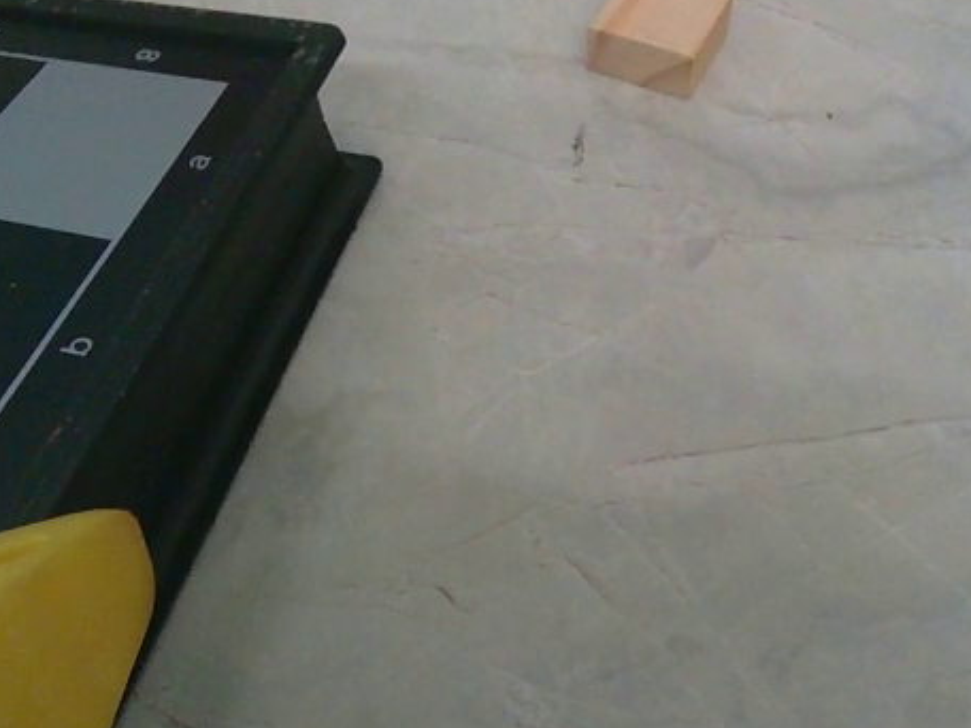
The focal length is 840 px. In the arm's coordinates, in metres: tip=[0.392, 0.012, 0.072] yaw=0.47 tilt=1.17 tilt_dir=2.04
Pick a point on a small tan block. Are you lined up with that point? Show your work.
Small tan block: pixel (659, 32)
Going straight down, the gripper lands at: (567, 681)
Error right in the image ≈ 0.025 m
Error up in the image ≈ 0.147 m
Image right, in the arm's axes = (cos(yaw), sin(yaw)) = (cos(0.47), sin(0.47)) = (0.892, 0.453)
Image up, in the arm's axes = (-sin(yaw), cos(yaw)) = (-0.453, 0.892)
Move = error right · image right + error up · image up = 0.025 · (0.892, 0.453) + 0.147 · (-0.453, 0.892) = (-0.044, 0.142) m
New position = tip + move = (0.392, 0.012) + (-0.044, 0.142) = (0.348, 0.154) m
Distance to move = √((-0.044)² + 0.142²) = 0.149 m
Lined up (within 0.02 m)? 0.149 ≥ 0.02, so no
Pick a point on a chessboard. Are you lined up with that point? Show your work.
Chessboard: pixel (128, 199)
Going straight down, the gripper lands at: (567, 681)
Error right in the image ≈ -0.076 m
Error up in the image ≈ 0.068 m
Image right, in the arm's axes = (cos(yaw), sin(yaw)) = (cos(0.47), sin(0.47)) = (0.892, 0.453)
Image up, in the arm's axes = (-sin(yaw), cos(yaw)) = (-0.453, 0.892)
Move = error right · image right + error up · image up = -0.076 · (0.892, 0.453) + 0.068 · (-0.453, 0.892) = (-0.099, 0.026) m
New position = tip + move = (0.392, 0.012) + (-0.099, 0.026) = (0.293, 0.038) m
Distance to move = √((-0.099)² + 0.026²) = 0.102 m
Lined up (within 0.02 m)? 0.102 ≥ 0.02, so no
